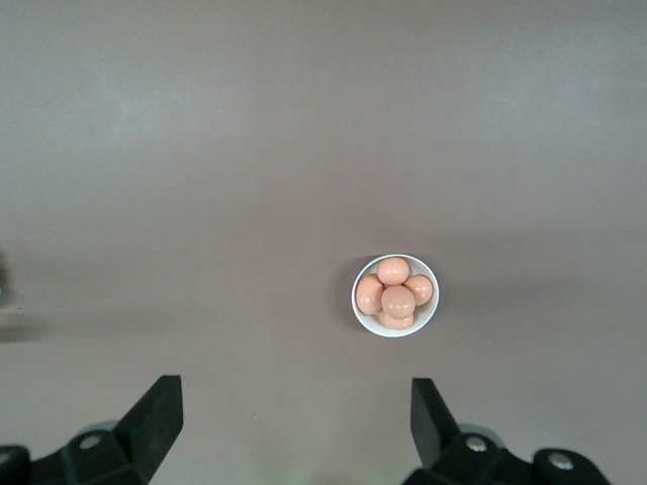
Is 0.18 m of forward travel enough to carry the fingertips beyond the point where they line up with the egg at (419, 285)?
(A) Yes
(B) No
B
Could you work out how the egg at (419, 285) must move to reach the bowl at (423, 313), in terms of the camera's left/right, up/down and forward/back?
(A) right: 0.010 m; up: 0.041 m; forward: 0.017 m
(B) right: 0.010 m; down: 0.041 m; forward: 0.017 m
B
